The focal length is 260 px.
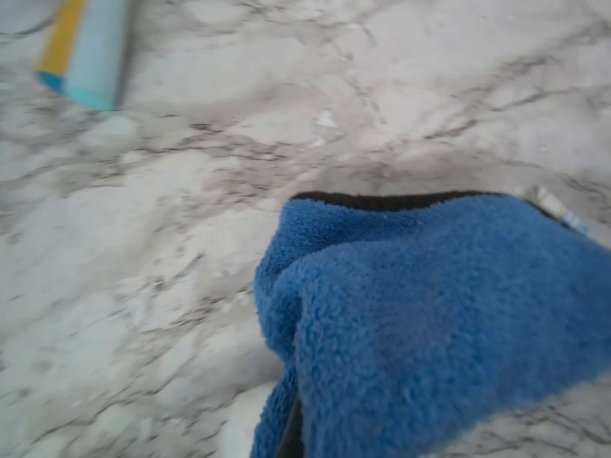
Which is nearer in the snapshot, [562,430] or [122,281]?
[562,430]

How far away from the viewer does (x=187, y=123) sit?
17.8 centimetres

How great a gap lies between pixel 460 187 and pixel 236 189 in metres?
0.129

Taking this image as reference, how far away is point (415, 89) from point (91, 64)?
8.19 inches

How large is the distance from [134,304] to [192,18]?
7.60 inches

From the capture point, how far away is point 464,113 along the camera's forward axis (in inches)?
5.55

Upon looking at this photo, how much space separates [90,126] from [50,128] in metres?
0.033

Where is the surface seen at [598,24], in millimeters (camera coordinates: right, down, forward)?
(172, -112, 136)

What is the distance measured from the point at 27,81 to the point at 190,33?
5.35 inches

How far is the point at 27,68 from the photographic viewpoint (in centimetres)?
22.0

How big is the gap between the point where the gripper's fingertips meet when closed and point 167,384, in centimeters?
9.8

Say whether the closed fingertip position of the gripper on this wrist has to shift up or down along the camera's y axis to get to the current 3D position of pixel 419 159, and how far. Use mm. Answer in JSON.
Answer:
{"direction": "up", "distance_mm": 87}

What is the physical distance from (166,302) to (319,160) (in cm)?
11.7

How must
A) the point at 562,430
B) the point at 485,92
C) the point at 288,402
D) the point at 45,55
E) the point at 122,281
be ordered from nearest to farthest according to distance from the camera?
the point at 288,402 < the point at 562,430 < the point at 485,92 < the point at 122,281 < the point at 45,55

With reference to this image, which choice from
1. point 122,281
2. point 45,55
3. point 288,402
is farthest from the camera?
point 45,55

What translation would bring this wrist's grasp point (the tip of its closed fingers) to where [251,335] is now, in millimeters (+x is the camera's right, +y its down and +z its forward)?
(-36, 3, 44)

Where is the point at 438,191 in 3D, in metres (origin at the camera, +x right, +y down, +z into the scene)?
(0.073, -0.019, 0.135)

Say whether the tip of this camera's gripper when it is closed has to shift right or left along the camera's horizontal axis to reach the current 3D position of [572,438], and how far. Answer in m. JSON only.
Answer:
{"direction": "right", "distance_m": 0.107}

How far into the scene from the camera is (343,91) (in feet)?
0.525

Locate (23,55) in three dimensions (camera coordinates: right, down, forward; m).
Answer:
(-0.227, -0.131, 0.225)

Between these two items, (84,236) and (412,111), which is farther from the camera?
(84,236)

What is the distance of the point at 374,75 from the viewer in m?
0.158

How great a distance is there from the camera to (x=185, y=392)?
14.0 centimetres

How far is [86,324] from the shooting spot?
16.0cm

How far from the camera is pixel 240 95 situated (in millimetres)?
175

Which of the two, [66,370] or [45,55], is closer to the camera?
[66,370]

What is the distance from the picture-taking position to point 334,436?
0.057m
